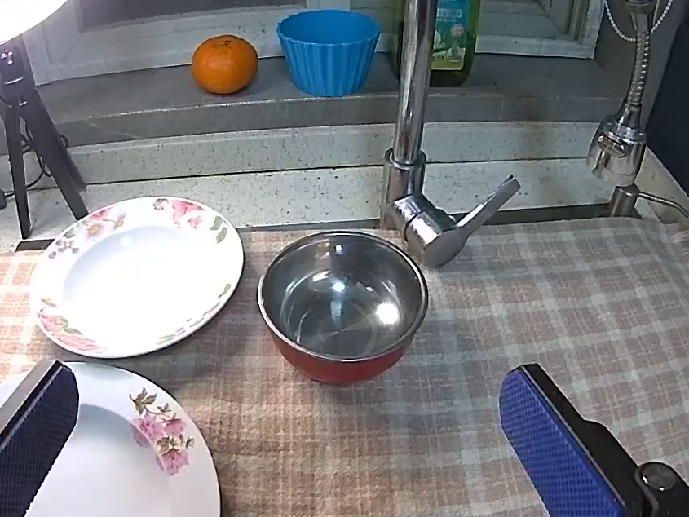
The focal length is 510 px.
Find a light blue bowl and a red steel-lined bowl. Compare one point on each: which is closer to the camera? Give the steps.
Light blue bowl: pixel (327, 48), depth ≈ 48.2 cm
Red steel-lined bowl: pixel (341, 298), depth ≈ 36.9 cm
Comparison: 36.9 < 48.2
Closer to the camera: red steel-lined bowl
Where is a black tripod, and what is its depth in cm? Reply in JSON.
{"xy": [19, 95], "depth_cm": 42.1}
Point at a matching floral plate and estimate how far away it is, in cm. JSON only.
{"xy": [142, 272], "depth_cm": 42.6}
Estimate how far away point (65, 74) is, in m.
0.618
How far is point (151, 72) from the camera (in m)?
0.613
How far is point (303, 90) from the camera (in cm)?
54.6
